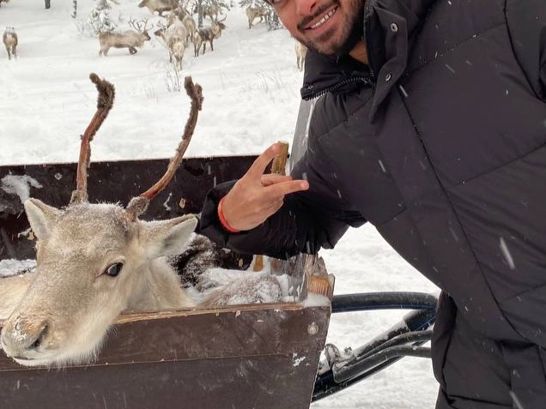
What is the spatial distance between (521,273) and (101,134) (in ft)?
28.0

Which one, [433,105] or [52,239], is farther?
[52,239]

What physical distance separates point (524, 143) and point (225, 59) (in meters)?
25.1

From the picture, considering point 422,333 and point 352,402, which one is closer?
point 422,333

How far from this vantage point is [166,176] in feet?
11.1

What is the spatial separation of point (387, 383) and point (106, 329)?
2473 millimetres

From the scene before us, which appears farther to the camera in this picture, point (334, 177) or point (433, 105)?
point (334, 177)

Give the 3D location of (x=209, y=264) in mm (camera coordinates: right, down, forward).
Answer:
(-474, 449, 4630)

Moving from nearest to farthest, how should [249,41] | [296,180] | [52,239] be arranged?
[296,180] < [52,239] < [249,41]

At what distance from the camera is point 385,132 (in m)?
2.06

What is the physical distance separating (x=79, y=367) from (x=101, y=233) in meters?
0.73

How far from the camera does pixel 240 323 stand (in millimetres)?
2273

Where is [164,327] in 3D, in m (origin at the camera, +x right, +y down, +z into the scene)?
(-0.39, 0.45, 2.28)

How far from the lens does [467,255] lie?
199 cm

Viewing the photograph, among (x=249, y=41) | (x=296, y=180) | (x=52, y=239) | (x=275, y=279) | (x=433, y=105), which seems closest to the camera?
(x=433, y=105)

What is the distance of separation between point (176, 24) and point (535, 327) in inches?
1048

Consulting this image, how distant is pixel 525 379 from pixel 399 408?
7.02 feet

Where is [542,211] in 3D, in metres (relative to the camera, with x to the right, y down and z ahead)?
(0.87, 0.02, 1.87)

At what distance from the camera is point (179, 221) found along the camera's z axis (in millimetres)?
3255

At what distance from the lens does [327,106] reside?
240cm

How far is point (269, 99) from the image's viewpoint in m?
12.3

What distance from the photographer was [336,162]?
235 cm

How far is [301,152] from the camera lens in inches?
128
